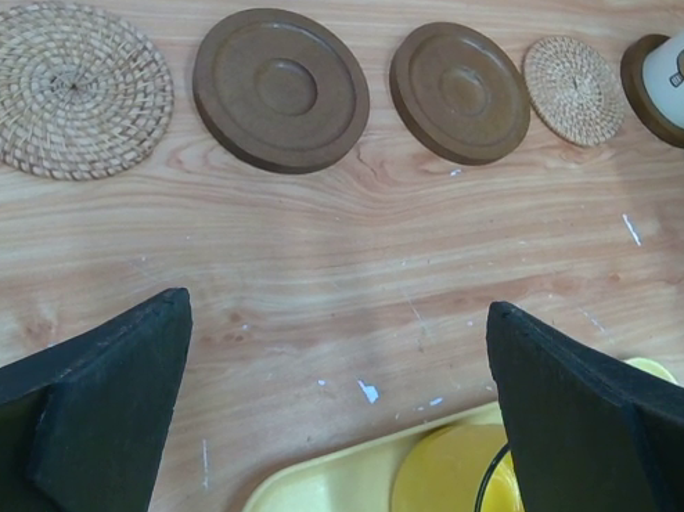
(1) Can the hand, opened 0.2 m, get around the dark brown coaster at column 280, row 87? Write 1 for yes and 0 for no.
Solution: 1
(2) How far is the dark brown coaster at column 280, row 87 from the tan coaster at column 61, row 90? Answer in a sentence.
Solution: My estimate is 0.121 m.
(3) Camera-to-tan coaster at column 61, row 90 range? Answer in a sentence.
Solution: The depth is 0.285 m.
